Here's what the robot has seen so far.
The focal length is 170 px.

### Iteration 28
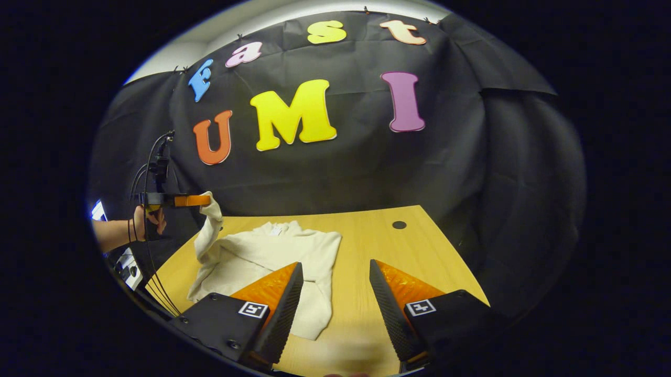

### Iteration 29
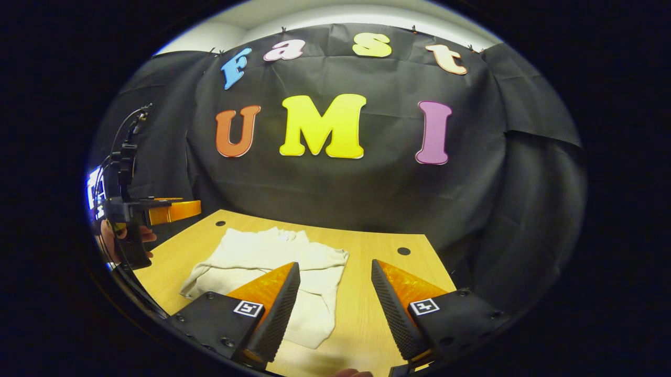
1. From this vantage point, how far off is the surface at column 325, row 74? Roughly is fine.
56cm
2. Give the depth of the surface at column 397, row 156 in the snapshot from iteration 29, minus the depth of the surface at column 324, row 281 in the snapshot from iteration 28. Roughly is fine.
26cm
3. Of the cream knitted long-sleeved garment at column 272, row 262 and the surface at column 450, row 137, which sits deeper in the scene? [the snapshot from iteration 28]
the surface at column 450, row 137
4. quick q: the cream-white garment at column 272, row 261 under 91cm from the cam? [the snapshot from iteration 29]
yep
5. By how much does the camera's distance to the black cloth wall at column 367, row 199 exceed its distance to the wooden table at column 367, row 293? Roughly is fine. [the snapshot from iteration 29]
32cm
